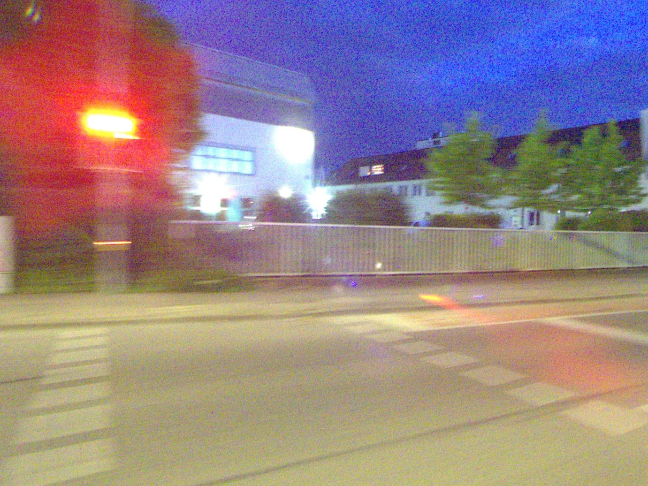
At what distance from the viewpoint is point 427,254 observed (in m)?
12.4

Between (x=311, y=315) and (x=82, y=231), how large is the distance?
517 cm

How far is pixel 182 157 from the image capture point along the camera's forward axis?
20.8 m

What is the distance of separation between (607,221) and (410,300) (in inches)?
446

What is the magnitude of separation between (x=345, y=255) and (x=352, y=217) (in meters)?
0.95

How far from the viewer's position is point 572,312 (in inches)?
362

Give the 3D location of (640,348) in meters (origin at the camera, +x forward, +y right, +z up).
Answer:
(6.24, 4.34, -1.39)

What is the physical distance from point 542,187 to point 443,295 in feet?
30.5

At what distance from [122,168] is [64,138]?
17.3 ft

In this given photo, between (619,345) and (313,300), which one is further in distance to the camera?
(313,300)

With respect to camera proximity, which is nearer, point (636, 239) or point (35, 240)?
point (35, 240)

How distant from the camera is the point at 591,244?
15.3 metres

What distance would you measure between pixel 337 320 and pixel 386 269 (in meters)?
4.10

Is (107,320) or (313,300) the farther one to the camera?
(313,300)

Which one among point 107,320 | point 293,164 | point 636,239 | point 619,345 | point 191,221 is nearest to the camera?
point 619,345

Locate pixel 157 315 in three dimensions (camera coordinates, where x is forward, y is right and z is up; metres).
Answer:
(7.74, -2.76, -1.16)

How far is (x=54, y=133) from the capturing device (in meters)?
12.0

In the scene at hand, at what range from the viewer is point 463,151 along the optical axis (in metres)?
14.8

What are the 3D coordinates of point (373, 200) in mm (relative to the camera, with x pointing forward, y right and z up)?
(12088, 1305, 1076)

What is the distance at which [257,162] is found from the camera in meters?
35.2

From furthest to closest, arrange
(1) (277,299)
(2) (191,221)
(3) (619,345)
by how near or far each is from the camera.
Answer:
(2) (191,221) > (1) (277,299) > (3) (619,345)

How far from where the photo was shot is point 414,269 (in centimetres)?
1231

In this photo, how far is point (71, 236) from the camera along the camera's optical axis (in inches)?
379
